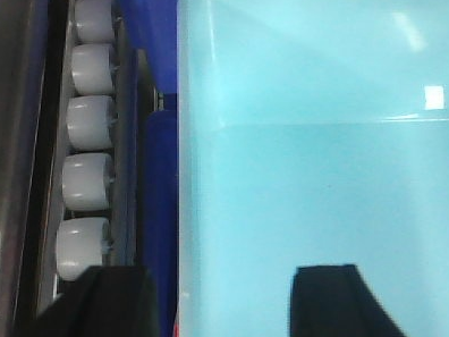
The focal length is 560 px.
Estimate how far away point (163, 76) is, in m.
0.342
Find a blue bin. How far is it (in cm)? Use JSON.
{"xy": [389, 123], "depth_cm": 31.4}
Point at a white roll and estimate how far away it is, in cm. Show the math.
Location: (82, 242)
Edges: (56, 249), (109, 249)
Size in pixels = 109 - 56 = 53 px
True size: about 2.9 cm
Distance from the camera = focal length * true size / size in pixels = 560 * 2.9 / 53 = 30.6 cm
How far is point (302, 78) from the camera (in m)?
0.279
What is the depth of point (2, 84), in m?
0.330
